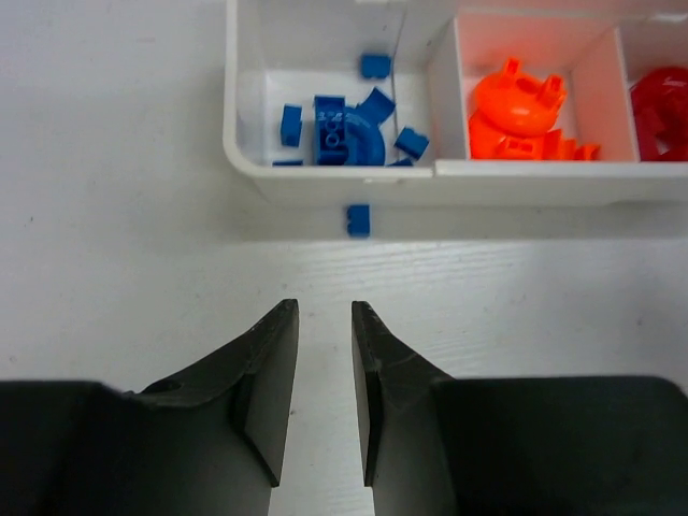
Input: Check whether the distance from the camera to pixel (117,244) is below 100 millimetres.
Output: No
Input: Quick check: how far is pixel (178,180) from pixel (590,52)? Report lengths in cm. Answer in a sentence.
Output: The vector from pixel (178,180) to pixel (590,52) has a length of 22.9 centimetres.
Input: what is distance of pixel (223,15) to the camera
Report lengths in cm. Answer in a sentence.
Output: The camera sees pixel (223,15) at a depth of 23.4 centimetres.
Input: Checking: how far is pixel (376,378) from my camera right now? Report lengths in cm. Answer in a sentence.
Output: Along the camera's viewing axis, pixel (376,378) is 7.9 centimetres out.
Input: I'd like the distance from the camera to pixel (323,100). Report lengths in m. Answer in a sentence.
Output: The camera sees pixel (323,100) at a depth of 0.206 metres.
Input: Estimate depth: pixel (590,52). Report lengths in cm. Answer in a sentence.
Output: The distance from the camera to pixel (590,52) is 22.3 centimetres.
